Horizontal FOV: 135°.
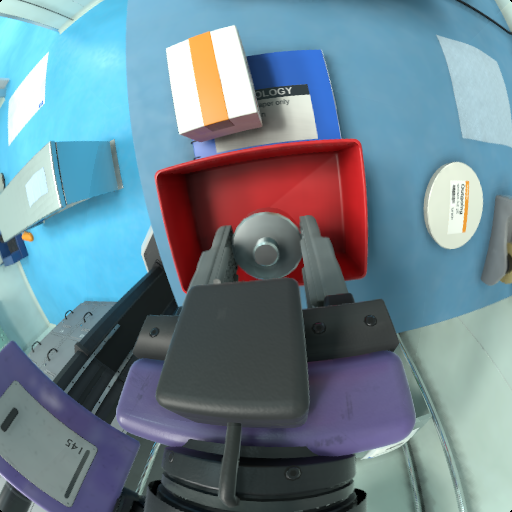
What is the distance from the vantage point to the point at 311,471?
1.20 inches

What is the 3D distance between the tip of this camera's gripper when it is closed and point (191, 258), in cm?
8.9

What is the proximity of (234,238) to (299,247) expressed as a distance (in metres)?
0.043

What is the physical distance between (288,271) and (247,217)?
4.6 cm

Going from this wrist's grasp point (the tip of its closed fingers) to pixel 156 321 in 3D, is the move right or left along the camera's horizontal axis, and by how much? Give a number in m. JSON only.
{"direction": "left", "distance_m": 0.049}

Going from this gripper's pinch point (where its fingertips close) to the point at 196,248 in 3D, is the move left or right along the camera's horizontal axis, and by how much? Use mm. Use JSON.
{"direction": "left", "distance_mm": 71}

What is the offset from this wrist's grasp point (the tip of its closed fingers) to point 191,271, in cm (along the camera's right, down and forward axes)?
(-7.1, 2.9, 4.6)

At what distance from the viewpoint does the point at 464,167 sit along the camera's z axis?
0.166 metres

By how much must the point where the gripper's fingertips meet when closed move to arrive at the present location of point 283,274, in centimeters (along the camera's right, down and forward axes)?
(1.0, 2.7, -1.0)

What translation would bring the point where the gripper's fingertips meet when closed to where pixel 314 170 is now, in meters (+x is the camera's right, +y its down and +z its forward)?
(0.047, -0.067, 0.034)

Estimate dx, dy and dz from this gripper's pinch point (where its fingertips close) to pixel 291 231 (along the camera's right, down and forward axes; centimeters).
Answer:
(1.4, -0.1, -2.1)

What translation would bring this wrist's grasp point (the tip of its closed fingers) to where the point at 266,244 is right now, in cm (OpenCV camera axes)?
(-0.2, 0.7, -2.9)

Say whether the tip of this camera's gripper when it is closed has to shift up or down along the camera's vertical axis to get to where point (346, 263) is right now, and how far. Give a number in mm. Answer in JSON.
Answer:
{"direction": "down", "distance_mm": 21}

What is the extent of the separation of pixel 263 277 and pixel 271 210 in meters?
0.046

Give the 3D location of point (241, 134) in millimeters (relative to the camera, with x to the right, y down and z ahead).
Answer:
(-14, -118, 188)

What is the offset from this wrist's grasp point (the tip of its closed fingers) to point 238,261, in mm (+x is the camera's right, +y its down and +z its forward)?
(-21, 18, -10)

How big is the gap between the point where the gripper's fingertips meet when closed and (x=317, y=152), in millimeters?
100

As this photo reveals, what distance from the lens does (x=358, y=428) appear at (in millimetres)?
38

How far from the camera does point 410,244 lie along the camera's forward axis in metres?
0.229

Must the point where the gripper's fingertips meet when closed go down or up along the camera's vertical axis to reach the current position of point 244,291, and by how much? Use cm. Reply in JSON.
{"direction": "down", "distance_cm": 2.3}
